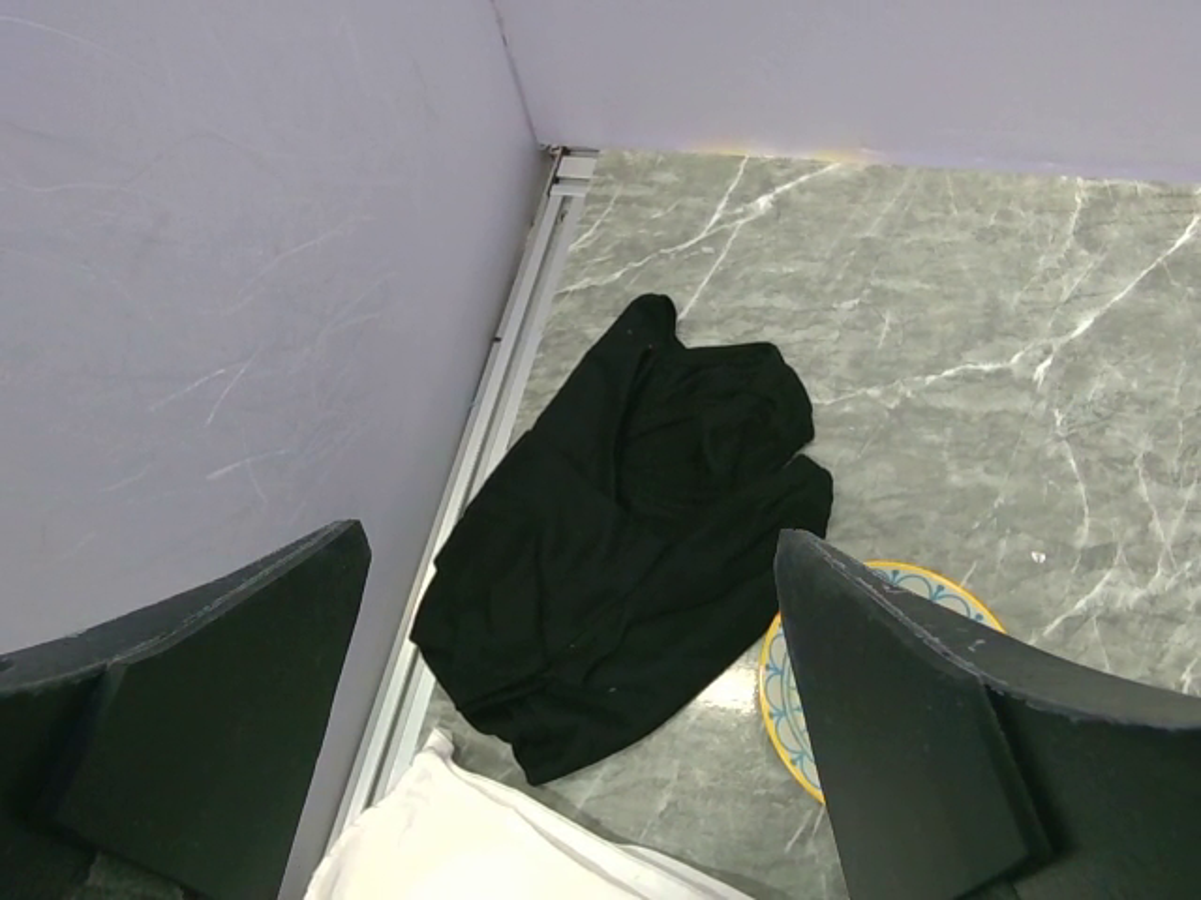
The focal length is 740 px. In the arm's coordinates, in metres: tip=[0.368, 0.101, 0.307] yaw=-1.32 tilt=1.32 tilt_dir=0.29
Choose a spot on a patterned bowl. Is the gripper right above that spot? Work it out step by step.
Patterned bowl: at (777, 685)
Spot straight below the gripper: (673, 704)
Error right in the picture ≈ 0.054 m
Error up in the picture ≈ 0.005 m
Picture right, in the arm's axes = (cos(yaw), sin(yaw)) = (cos(-1.32), sin(-1.32)) = (0.248, -0.969)
Picture up, in the arm's axes = (-sin(yaw), cos(yaw)) = (0.969, 0.248)
Move = error right · picture right + error up · picture up = 0.054 · (0.248, -0.969) + 0.005 · (0.969, 0.248) = (0.018, -0.051) m
New position = tip + move = (0.368, 0.101) + (0.018, -0.051) = (0.386, 0.050) m
Length of the move = √(0.018² + (-0.051)²) = 0.054 m
Lined up (within 0.02 m)? 0.054 ≥ 0.02, so no
